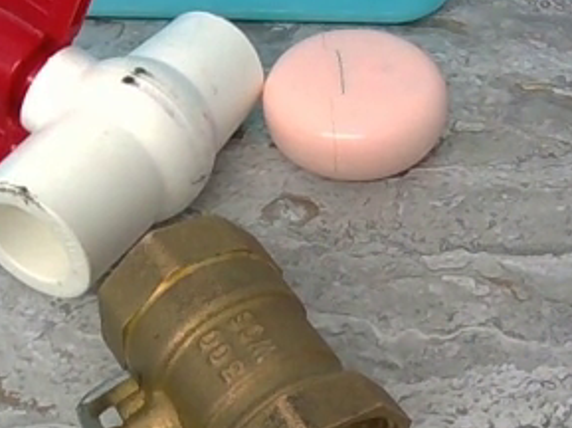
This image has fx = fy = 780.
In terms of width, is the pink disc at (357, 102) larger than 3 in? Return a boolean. false
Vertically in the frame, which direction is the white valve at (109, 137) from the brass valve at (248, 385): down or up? up
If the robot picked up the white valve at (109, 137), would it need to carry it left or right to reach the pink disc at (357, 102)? right
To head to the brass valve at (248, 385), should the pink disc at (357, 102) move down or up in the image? down
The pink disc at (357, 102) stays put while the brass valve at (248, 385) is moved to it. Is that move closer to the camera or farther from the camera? farther
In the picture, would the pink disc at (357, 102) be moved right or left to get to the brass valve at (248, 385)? left
